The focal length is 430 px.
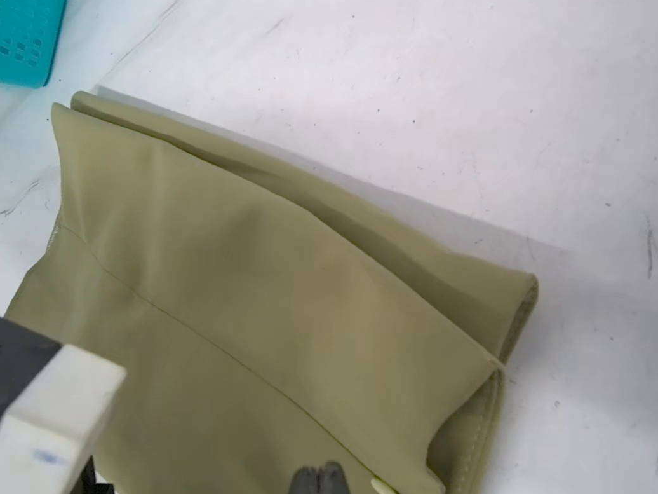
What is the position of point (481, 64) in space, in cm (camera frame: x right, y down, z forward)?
(6.2, -7.0, 17.6)

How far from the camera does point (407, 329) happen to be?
0.16 metres

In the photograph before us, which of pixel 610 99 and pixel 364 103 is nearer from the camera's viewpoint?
pixel 610 99

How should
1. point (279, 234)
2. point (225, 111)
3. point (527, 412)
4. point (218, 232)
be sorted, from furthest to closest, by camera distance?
point (225, 111), point (218, 232), point (279, 234), point (527, 412)

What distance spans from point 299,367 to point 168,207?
0.406ft

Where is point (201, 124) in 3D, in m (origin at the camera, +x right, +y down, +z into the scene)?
(-0.086, -0.076, 0.283)

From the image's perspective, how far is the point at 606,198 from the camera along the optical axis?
145 mm

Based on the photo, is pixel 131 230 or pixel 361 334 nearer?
pixel 361 334

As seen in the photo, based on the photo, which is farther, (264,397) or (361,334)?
(264,397)

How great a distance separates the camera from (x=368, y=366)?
0.17 meters

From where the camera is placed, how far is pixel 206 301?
226 mm

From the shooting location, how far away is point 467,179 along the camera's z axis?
17.3 cm

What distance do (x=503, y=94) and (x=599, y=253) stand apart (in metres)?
0.07

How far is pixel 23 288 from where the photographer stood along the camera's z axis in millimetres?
361

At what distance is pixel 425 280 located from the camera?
16.1 centimetres

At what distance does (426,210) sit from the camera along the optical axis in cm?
18.2

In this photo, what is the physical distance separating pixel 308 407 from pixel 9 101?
0.57m

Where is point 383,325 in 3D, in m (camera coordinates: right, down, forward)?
(0.020, 0.028, 0.163)

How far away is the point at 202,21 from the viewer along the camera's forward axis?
0.30 metres

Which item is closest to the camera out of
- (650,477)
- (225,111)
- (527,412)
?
(650,477)

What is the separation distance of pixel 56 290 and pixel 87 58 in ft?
0.68

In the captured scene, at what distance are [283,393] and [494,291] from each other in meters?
0.10
